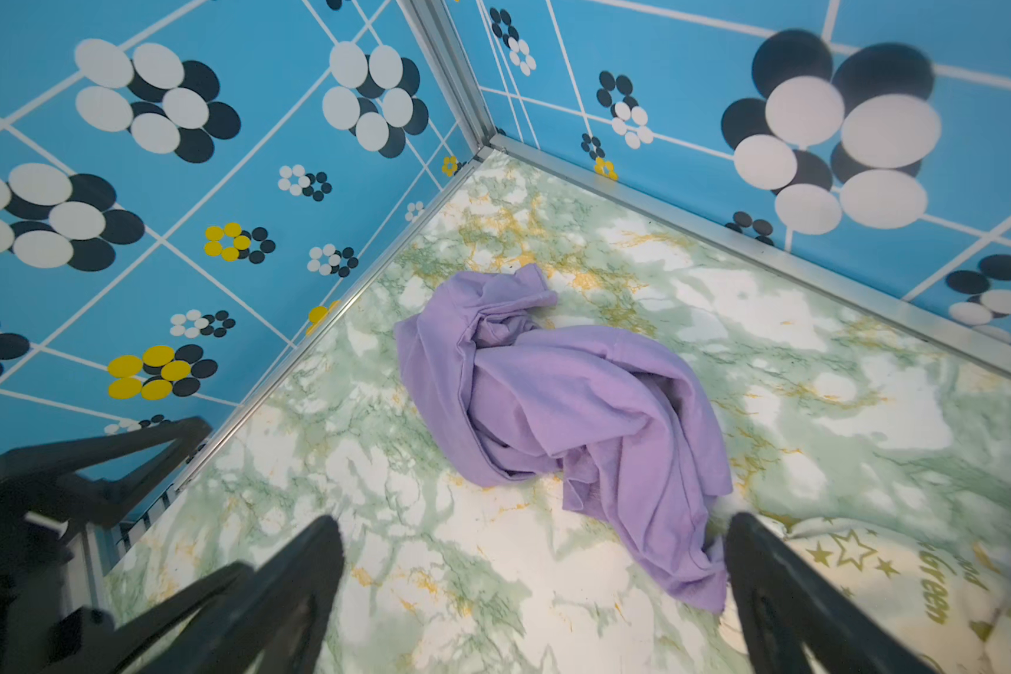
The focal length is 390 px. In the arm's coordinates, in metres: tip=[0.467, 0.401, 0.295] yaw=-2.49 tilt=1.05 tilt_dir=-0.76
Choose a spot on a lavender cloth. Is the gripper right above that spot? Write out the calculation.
Lavender cloth: pixel (584, 402)
Spot straight below the gripper: (612, 563)
Gap right in the image ≈ -0.001 m
Gap up in the image ≈ 0.095 m
Image right, in the arm's axes = (cos(yaw), sin(yaw)) = (cos(-2.49), sin(-2.49)) = (-0.795, -0.606)
Image up, in the arm's axes = (-sin(yaw), cos(yaw)) = (0.606, -0.795)
Move = gap right × image right + gap up × image up = -0.001 × (-0.795, -0.606) + 0.095 × (0.606, -0.795) = (0.058, -0.075) m
Target = tip + move = (0.467, 0.401) + (0.058, -0.075) = (0.525, 0.326) m
Length of the move = √(0.058² + (-0.075)²) = 0.095 m
Lined up (within 0.02 m)? 0.095 ≥ 0.02, so no
